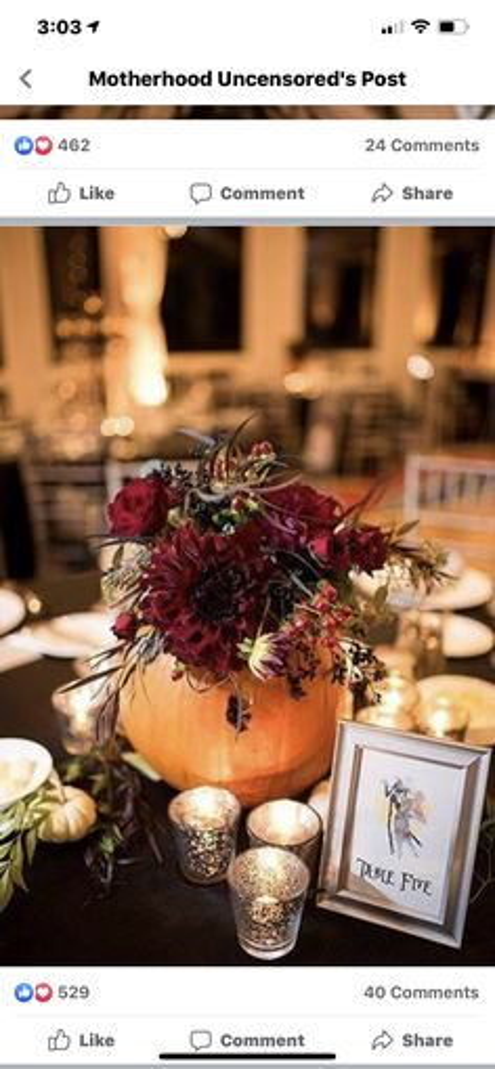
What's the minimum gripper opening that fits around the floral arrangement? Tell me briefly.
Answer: Around 29.5 cm across.
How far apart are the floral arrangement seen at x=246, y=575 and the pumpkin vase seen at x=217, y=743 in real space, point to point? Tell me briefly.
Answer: Roughly 18.7 cm in a straight line.
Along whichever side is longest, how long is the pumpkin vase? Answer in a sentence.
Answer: It's 20.4 cm long.
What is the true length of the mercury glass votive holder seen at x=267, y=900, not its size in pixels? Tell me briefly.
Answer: Somewhere around 9.3 cm.
